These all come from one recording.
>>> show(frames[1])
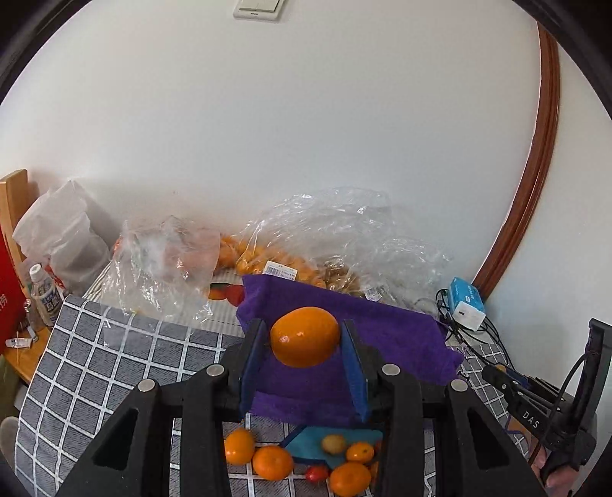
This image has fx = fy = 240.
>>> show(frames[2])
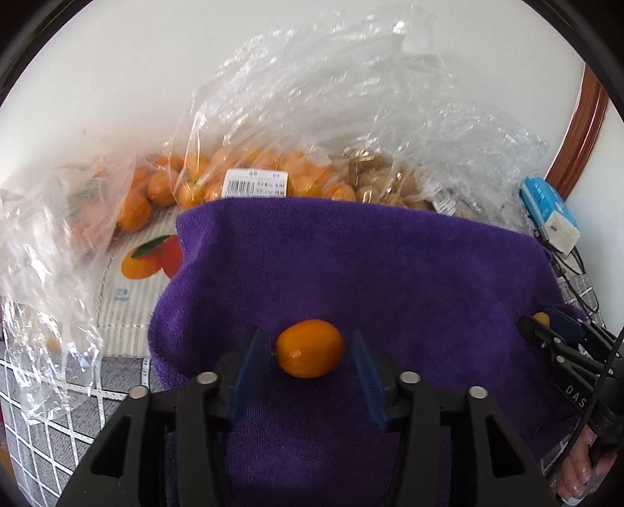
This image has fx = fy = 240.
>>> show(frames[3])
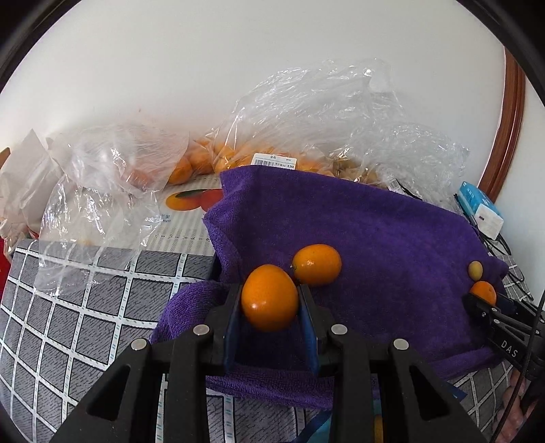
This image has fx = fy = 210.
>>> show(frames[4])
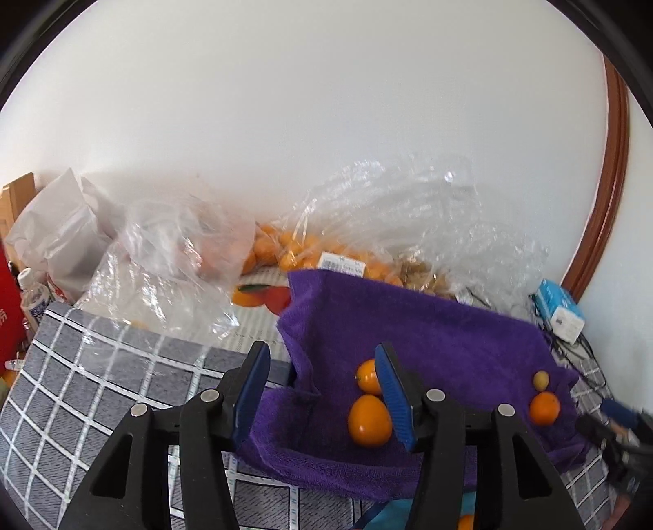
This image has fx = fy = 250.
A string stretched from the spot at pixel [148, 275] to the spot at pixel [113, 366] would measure 10 cm.
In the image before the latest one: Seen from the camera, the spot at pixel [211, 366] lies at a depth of 6 cm.
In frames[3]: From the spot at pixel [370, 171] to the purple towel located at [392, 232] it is 9 cm.
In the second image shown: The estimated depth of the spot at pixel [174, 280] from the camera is 12 cm.
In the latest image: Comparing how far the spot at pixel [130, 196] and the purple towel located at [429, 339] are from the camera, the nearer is the purple towel located at [429, 339].
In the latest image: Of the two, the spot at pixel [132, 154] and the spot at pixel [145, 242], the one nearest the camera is the spot at pixel [145, 242].
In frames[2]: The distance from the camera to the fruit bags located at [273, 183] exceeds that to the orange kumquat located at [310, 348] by 7 cm.
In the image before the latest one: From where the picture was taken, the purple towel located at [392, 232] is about 22 cm away.
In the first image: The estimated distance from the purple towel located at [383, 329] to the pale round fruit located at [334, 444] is 23 cm.
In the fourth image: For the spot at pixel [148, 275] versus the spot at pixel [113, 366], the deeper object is the spot at pixel [148, 275].
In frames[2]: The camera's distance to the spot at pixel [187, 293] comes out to 12 cm.
